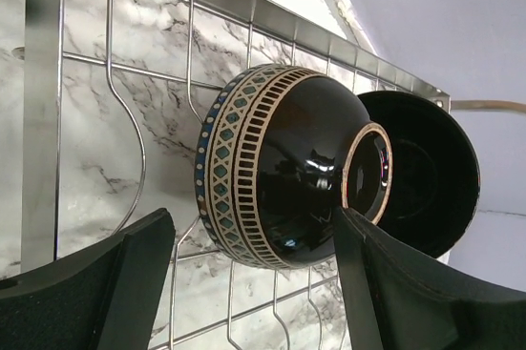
Are the gripper and the dark brown bowl at (285, 169) aligned to within 4cm?
(A) No (B) Yes
B
How far from the camera would you say the dark brown bowl at (285, 169) is?
(A) 31.3cm (B) 15.7cm
B
